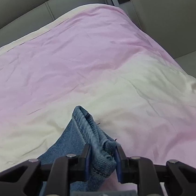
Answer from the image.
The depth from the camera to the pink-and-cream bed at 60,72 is 47.9 cm.
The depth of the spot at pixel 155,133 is 25.4 cm.
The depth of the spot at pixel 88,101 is 37.2 cm.
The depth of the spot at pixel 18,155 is 33.2 cm.
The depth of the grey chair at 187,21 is 66.4 cm.
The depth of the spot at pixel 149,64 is 39.2 cm.
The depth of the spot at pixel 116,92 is 34.6 cm.
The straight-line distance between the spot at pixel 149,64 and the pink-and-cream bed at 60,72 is 24.4 cm.
